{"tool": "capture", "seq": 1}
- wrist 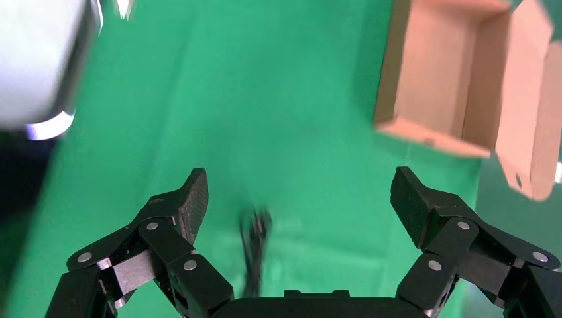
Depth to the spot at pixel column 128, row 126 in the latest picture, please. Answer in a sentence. By my estimate, the spot at pixel column 128, row 126 in the latest picture is 325 mm from the camera.
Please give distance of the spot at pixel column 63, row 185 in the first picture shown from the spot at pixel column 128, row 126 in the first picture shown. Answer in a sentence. Measured in 3D, the distance from the spot at pixel column 63, row 185 in the first picture shown to the spot at pixel column 128, row 126 in the first picture shown is 89 mm.
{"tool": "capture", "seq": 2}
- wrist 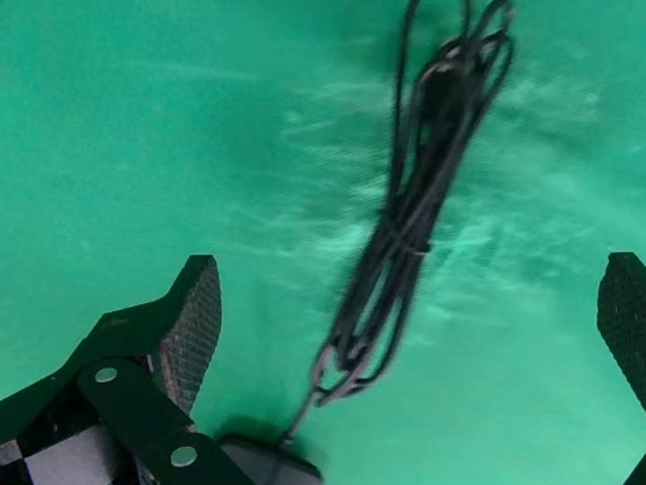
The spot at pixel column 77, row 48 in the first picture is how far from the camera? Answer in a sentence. From where the picture was taken, the spot at pixel column 77, row 48 in the first picture is about 312 mm away.
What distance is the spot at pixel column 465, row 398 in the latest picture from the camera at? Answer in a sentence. The spot at pixel column 465, row 398 in the latest picture sits 261 mm from the camera.
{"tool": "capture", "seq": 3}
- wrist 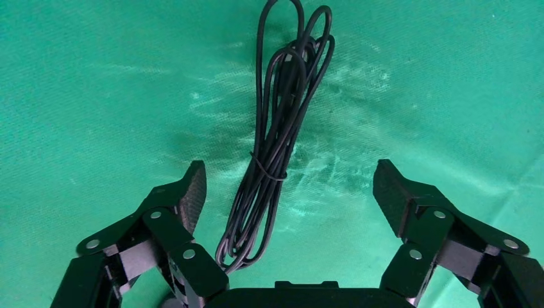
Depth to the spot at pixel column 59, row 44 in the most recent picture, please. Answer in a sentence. In camera coordinates, the spot at pixel column 59, row 44 in the most recent picture has a depth of 138 mm.
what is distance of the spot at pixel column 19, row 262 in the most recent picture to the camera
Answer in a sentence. The range from the camera to the spot at pixel column 19, row 262 in the most recent picture is 174 mm.
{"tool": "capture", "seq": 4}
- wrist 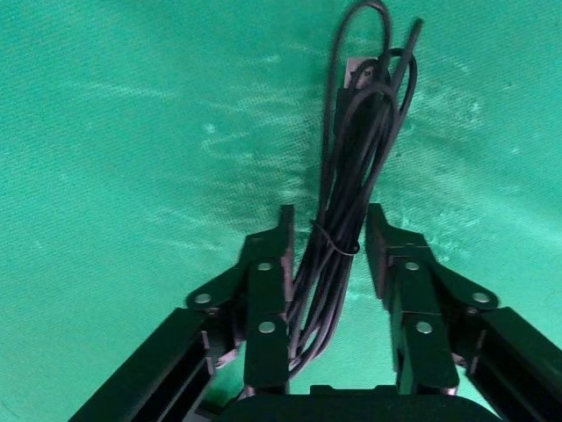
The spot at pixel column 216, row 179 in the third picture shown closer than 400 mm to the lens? yes
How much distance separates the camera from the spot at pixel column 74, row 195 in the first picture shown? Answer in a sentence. Along the camera's viewing axis, the spot at pixel column 74, row 195 in the first picture shown is 307 mm out.
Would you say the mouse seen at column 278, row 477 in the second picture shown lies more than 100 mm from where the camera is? yes
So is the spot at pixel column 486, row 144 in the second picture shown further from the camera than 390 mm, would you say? no
